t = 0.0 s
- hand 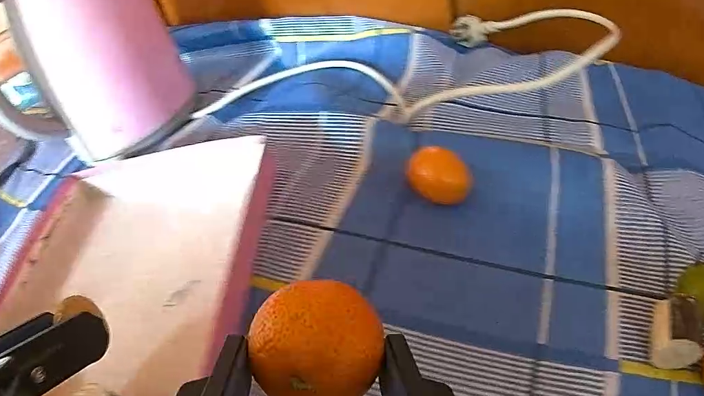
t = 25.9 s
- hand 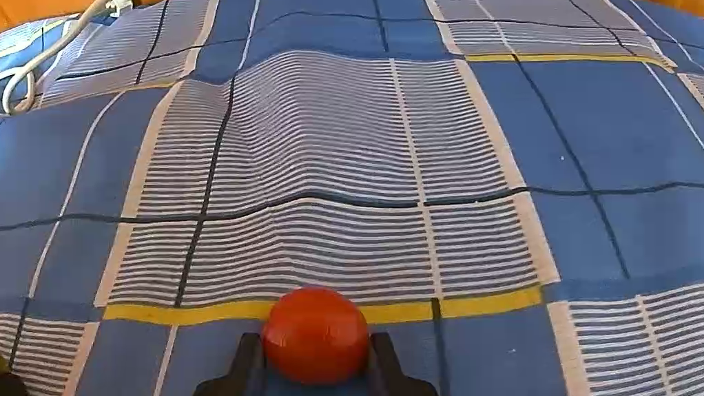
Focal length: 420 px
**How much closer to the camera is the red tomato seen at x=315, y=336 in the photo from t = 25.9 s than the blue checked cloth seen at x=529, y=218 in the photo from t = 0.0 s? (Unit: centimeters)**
11.6 cm

